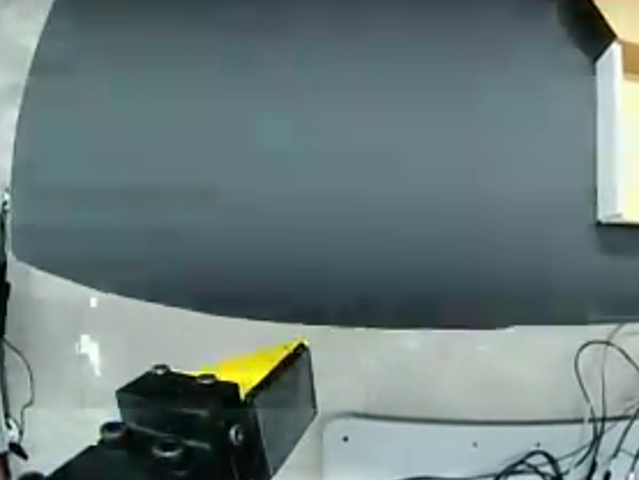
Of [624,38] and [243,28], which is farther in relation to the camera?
[243,28]

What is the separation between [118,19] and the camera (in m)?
0.412

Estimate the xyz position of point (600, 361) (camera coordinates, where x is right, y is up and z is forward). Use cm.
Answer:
(64.3, -31.2, 99.7)

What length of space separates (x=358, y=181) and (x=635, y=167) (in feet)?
0.734

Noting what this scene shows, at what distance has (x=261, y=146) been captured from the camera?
379 mm

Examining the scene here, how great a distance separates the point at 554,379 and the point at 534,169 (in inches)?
33.73

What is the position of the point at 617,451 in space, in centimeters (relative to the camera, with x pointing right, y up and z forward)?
(63.3, -52.1, 89.9)

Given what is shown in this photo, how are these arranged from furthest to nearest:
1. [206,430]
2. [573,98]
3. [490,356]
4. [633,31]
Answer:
[490,356]
[573,98]
[633,31]
[206,430]

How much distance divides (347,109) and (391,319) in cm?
16.3

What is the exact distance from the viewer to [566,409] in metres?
1.002

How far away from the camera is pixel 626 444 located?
897mm

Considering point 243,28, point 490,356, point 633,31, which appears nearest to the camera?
point 633,31

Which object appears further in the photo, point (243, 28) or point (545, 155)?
point (243, 28)

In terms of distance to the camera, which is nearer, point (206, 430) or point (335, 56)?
point (206, 430)

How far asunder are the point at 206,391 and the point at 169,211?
0.321 m

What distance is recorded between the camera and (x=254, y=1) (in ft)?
1.280

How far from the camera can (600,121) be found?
330 mm

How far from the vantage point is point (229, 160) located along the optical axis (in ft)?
1.253

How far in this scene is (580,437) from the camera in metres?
0.919

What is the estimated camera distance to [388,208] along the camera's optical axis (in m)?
0.360

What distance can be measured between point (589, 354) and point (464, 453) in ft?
1.253

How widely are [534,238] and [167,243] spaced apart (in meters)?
0.289

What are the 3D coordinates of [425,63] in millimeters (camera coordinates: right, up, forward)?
(80, 140, 363)
